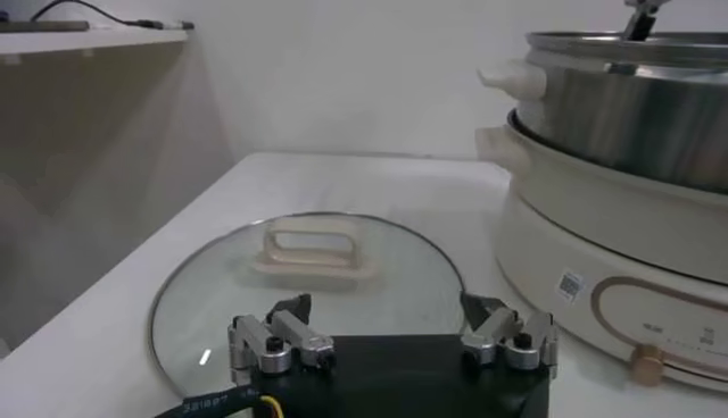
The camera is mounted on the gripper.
| depth excess of the surface at (349, 84) over the surface at (468, 217) (centimetres) | 15 |
| the surface at (113, 292)/the surface at (411, 91) farther from lens | surface at (411, 91) |
| the surface at (471, 152) range from camera (centimetres) | 67 |
| true distance the surface at (120, 81) to the cream handle at (306, 249) (centimetres) | 56 |
| depth at the cream handle at (306, 249) (centimetres) | 35 |
